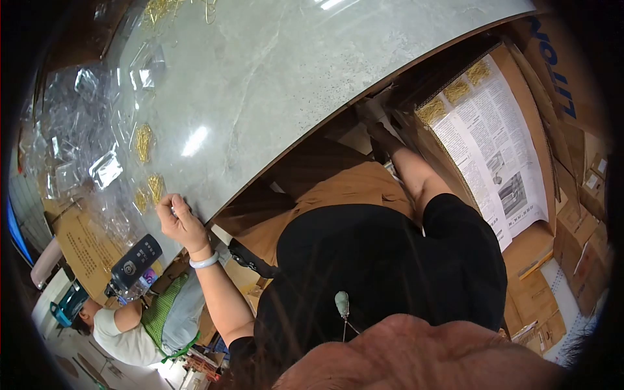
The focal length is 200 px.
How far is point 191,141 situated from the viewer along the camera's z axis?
0.784 feet

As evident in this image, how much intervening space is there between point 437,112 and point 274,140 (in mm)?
357

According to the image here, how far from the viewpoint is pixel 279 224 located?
463mm

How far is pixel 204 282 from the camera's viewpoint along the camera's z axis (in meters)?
0.303

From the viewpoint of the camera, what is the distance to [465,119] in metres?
0.329

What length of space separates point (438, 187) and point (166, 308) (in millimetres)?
1043

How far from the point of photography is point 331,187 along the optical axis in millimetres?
382

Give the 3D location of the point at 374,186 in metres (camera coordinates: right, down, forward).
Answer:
(0.117, -0.028, 0.378)

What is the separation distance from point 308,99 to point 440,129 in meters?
0.333

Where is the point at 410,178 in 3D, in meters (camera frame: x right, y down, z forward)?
(0.206, -0.048, 0.391)

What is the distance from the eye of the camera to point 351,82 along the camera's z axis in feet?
0.568

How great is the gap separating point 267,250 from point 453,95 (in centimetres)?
58.0

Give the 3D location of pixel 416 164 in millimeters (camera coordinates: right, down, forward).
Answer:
(217, -76, 384)

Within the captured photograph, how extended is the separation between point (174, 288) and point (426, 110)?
44.36 inches

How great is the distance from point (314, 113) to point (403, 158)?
30.0cm

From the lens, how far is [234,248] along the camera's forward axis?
2.173ft

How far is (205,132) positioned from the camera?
23.0 centimetres

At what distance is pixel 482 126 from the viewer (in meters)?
0.321
